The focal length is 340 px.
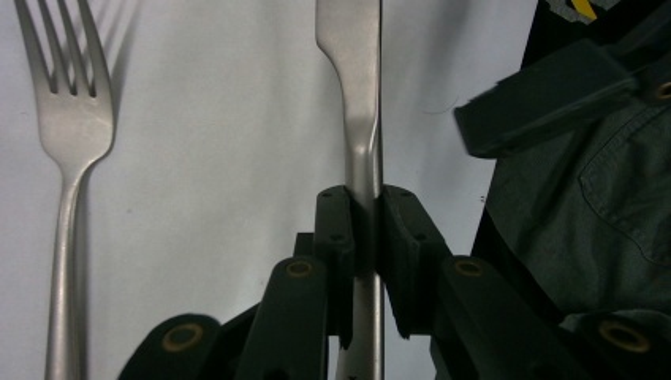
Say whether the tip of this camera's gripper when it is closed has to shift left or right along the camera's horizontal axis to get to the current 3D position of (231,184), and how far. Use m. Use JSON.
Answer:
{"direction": "left", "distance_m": 0.050}

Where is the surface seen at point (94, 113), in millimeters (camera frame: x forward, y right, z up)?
(123, -87, 28)

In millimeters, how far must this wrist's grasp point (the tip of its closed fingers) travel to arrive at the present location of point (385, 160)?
43

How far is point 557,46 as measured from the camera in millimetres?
223

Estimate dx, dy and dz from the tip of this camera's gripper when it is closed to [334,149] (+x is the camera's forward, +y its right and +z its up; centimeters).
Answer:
(3.1, -1.0, 2.5)

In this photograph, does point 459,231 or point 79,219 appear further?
point 459,231

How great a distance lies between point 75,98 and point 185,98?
37 mm

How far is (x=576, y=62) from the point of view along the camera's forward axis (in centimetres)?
9.1

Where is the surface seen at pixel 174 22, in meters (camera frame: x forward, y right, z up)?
(0.130, -0.061, 0.064)

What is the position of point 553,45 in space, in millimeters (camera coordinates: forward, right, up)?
(223, 142, 95)

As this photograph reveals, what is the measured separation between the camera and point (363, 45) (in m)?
0.09

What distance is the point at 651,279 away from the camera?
0.668 ft

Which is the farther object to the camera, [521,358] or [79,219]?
[79,219]

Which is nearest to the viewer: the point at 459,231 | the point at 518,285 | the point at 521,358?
the point at 521,358

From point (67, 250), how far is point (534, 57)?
265mm

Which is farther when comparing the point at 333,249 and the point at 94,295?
the point at 94,295

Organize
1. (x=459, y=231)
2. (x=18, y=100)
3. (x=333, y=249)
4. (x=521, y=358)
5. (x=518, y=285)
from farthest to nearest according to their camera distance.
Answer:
(x=518, y=285)
(x=459, y=231)
(x=18, y=100)
(x=333, y=249)
(x=521, y=358)

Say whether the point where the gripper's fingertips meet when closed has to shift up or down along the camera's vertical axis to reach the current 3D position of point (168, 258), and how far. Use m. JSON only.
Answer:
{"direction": "down", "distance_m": 0.018}

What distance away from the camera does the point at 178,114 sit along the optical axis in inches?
5.12

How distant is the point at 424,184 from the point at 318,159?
49 millimetres

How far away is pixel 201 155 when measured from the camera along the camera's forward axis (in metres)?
0.13

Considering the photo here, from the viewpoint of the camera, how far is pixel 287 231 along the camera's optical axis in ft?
0.46

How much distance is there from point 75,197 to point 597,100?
163mm

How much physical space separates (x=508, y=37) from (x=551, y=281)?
151 mm

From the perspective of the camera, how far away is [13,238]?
11.7 centimetres

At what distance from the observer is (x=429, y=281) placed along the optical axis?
0.218 ft

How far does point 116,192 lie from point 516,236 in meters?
0.22
